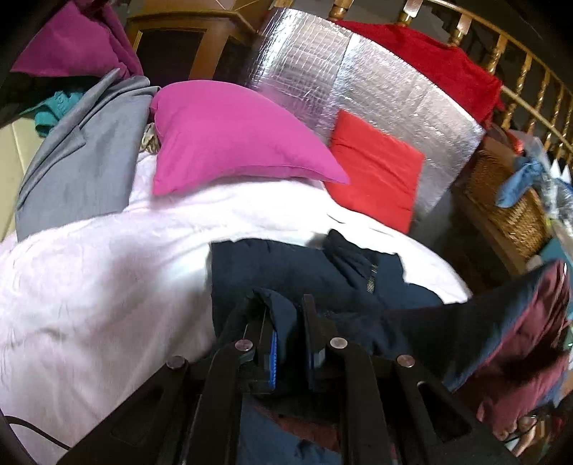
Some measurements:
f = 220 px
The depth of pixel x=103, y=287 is 0.199 m.
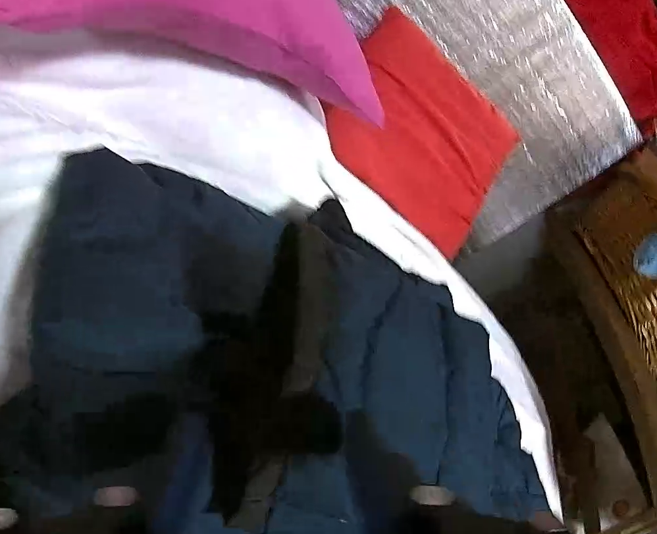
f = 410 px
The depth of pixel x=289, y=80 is 0.363 m.
